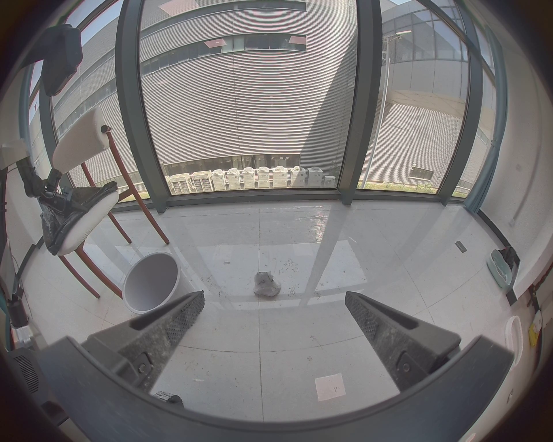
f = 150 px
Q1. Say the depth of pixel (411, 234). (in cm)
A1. 85.0 centimetres

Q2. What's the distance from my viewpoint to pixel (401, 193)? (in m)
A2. 1.205 metres

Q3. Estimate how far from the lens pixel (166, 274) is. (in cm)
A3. 49.4 centimetres

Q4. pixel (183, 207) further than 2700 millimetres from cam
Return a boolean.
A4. false

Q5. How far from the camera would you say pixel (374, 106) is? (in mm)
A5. 648 millimetres

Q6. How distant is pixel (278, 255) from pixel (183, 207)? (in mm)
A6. 856 millimetres

